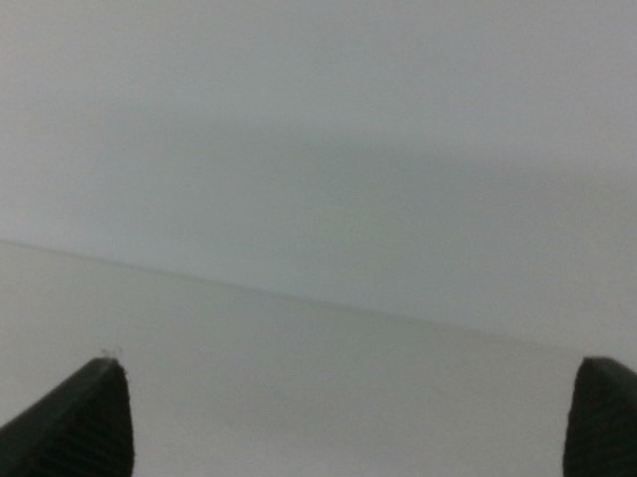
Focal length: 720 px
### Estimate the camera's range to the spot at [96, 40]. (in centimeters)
62.7 cm

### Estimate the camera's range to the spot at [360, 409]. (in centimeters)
56.2 cm

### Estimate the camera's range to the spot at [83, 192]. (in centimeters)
70.8 cm

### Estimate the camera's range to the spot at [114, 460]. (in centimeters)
10.9 cm

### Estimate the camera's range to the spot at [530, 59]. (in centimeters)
53.7 cm

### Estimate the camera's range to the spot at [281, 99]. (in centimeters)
60.6 cm

